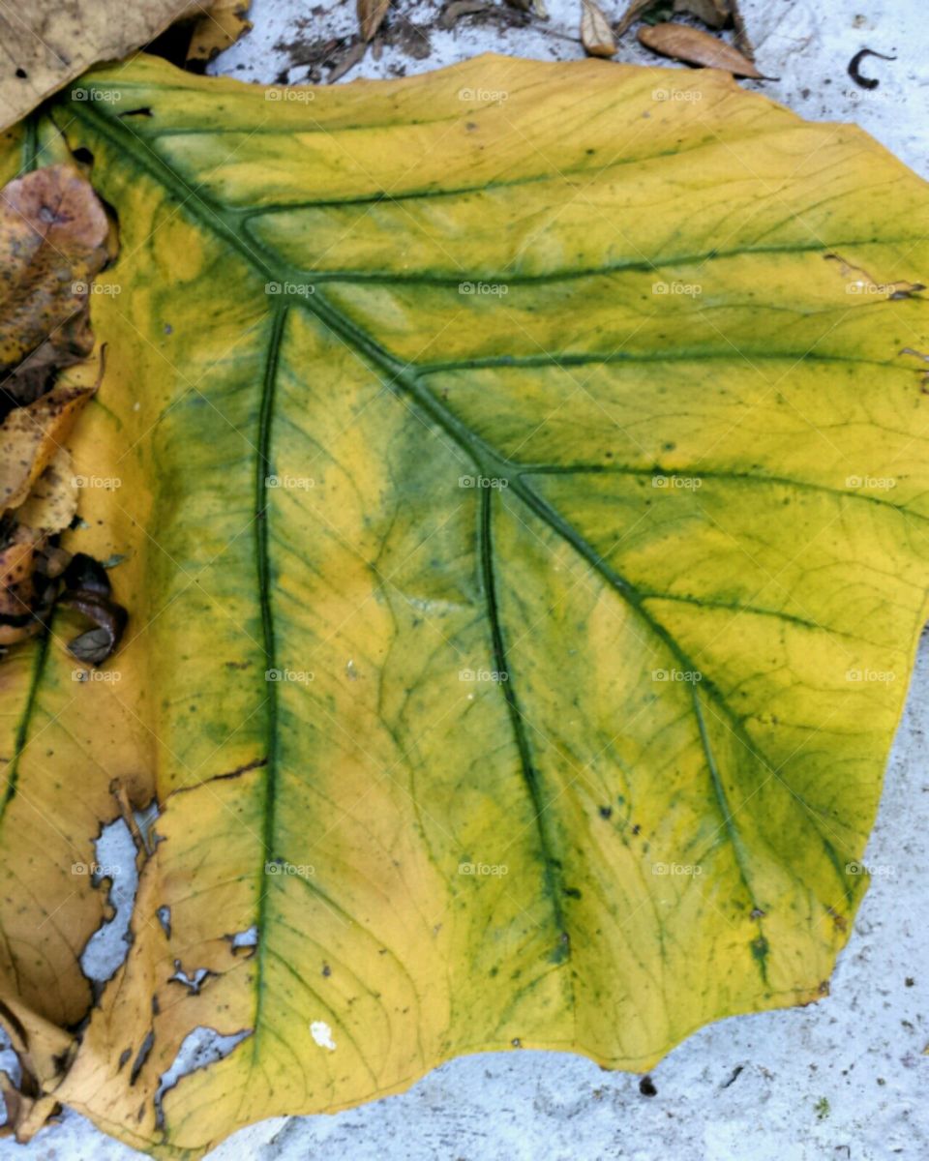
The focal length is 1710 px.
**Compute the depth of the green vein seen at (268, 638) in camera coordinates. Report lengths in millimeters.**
Its depth is about 537 mm.

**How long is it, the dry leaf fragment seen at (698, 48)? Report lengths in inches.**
Somewhere around 2.0 in.

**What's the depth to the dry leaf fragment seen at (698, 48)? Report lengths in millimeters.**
The depth is 623 mm.

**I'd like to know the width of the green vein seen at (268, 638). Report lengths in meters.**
Around 0.004 m, I'd say.

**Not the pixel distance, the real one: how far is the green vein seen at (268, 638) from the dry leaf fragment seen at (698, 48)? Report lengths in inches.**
Straight line: 10.7 in.

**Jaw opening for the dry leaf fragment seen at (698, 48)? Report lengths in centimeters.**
Looks like 1.2 cm.

